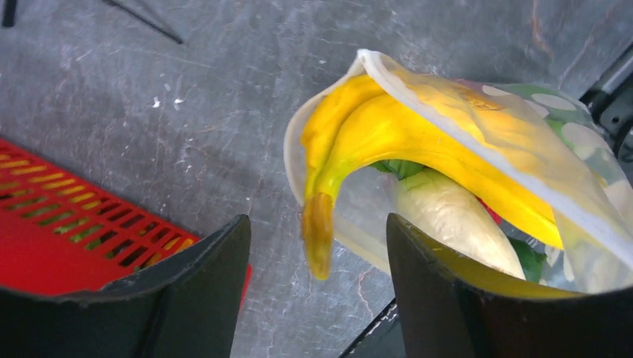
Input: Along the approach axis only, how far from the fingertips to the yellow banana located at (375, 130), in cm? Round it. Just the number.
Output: 5
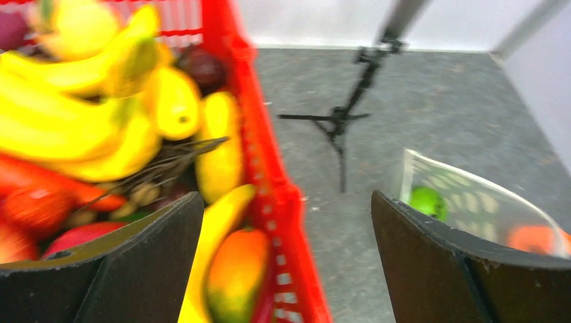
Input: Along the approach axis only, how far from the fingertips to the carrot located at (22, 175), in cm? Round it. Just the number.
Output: 6
